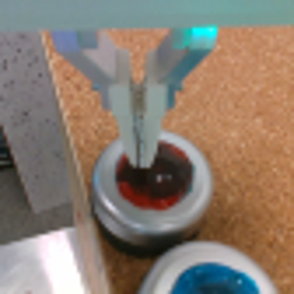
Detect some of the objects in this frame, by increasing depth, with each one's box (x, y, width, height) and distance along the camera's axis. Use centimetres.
- silver jar with blue top: [140, 242, 136, 52]; 16.4 cm
- silver jar with red top: [91, 133, 123, 115]; 18.5 cm

